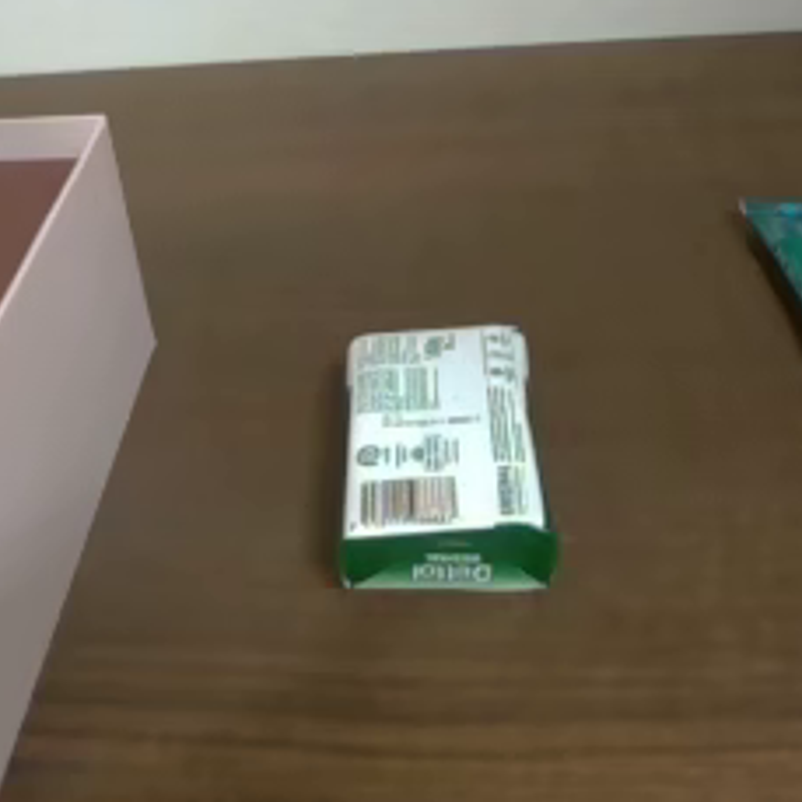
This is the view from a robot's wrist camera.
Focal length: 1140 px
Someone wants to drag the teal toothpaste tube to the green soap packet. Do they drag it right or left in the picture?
Left
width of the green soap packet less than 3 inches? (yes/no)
Yes
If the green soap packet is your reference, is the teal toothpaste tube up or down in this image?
Up
